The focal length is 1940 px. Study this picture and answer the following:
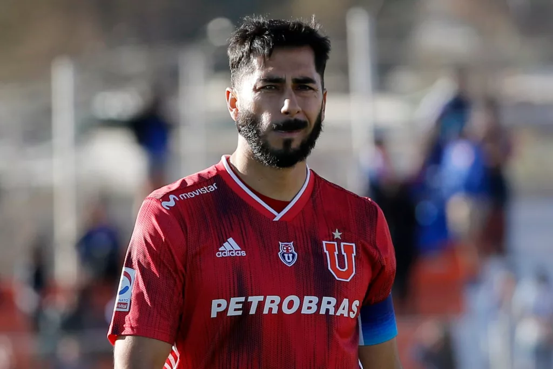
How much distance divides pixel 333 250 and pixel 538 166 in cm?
3069

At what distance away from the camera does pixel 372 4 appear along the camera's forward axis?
55.5 m

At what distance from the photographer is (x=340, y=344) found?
677 cm

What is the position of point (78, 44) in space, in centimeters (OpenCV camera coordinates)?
(-676, -478, 6644)

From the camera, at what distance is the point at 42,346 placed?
19.2 m

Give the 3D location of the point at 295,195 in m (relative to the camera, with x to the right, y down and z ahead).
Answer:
(0.07, 0.04, 7.07)

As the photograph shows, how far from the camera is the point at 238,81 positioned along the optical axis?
6973 mm

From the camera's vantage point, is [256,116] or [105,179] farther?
[105,179]

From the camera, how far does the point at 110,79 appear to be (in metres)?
29.4

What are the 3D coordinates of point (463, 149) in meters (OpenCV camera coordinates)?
(1.82, -0.34, 18.97)

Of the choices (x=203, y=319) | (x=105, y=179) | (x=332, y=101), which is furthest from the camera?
(x=105, y=179)

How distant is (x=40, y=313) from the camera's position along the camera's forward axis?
68.7 feet

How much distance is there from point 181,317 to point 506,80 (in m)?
22.7

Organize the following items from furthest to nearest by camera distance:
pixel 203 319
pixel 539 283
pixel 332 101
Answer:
pixel 332 101 > pixel 539 283 > pixel 203 319

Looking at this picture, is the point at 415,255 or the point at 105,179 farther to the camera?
the point at 105,179

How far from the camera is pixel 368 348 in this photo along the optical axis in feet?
24.2

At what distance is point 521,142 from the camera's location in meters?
30.0

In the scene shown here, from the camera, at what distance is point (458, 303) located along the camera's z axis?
19.6m

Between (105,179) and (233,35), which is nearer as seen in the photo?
(233,35)

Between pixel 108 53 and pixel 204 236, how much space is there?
27.1m

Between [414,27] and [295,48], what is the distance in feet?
85.7

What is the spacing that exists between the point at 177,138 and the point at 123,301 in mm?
19269

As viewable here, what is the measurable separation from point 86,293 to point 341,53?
332 inches
